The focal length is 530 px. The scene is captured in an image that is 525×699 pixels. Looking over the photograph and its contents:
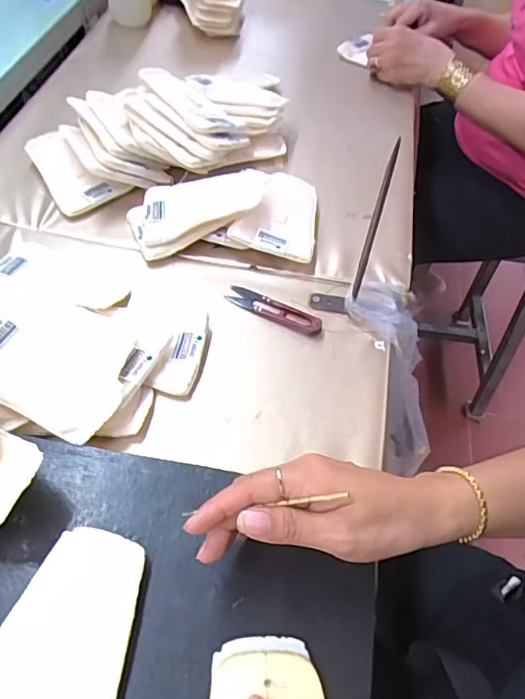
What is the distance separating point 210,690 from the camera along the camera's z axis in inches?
11.97

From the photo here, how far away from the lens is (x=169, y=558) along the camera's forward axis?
1.158 ft

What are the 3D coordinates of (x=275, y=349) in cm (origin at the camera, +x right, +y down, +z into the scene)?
(1.3, 0.0, 50.3)

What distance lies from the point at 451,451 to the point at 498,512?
3.382 ft

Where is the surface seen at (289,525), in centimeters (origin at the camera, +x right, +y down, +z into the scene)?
(1.5, 9.8, 29.2)

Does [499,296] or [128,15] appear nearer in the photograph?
[128,15]

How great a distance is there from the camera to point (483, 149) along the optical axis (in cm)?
81.6

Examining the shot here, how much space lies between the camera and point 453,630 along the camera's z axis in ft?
1.361

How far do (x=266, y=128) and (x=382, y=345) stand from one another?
0.330m

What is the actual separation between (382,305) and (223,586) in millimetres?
310

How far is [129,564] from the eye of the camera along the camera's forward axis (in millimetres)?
338

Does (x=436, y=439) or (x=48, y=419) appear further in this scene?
(x=436, y=439)

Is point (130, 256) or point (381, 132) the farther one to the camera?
point (381, 132)

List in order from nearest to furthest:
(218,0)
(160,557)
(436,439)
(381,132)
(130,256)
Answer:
(160,557) → (130,256) → (381,132) → (218,0) → (436,439)

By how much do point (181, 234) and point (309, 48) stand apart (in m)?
0.534

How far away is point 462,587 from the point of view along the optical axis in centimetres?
45.4

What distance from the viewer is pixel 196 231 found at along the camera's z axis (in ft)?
1.789

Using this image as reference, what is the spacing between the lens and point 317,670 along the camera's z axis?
0.317 m

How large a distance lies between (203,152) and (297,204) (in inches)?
4.61

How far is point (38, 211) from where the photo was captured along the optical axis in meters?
0.582

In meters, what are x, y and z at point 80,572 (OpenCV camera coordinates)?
(-0.117, 0.143, 0.335)

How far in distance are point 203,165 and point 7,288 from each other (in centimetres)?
24.7

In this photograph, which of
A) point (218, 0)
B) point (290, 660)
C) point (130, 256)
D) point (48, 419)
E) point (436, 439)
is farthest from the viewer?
point (436, 439)
